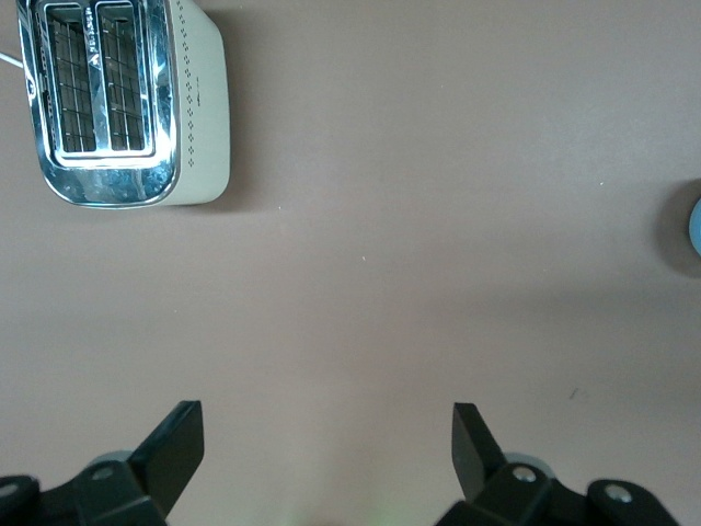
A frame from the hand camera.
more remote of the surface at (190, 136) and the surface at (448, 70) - the surface at (448, 70)
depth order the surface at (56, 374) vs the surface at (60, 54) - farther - the surface at (56, 374)
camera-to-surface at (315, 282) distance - 61.7 cm
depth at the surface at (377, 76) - 56.7 cm
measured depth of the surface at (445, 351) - 62.3 cm
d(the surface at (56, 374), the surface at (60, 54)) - 48.1 cm
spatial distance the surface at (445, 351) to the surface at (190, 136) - 44.0 cm
